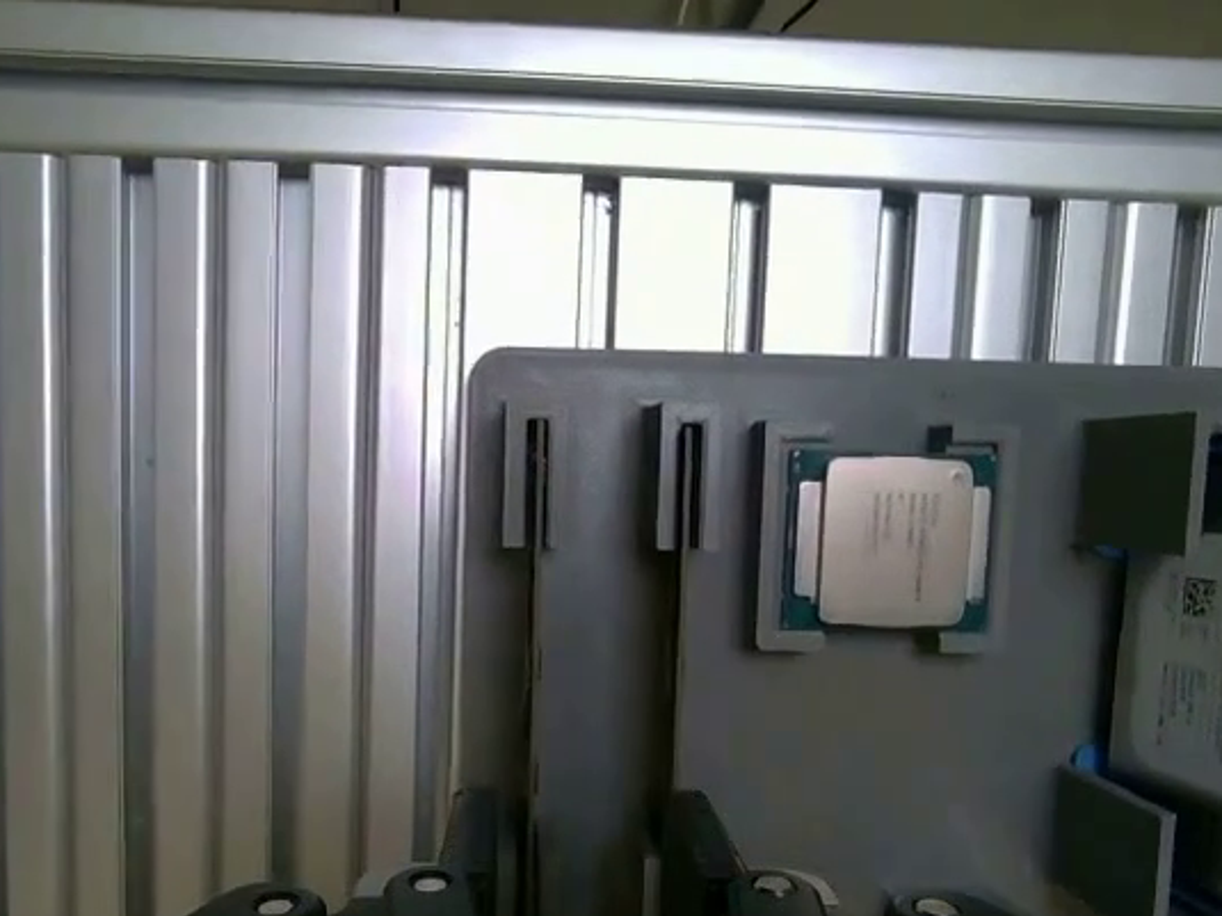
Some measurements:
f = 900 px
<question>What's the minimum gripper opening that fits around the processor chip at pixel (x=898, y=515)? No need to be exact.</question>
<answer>Just about 38 mm.</answer>
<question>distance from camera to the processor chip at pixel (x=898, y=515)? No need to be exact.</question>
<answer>Approximately 220 mm.</answer>
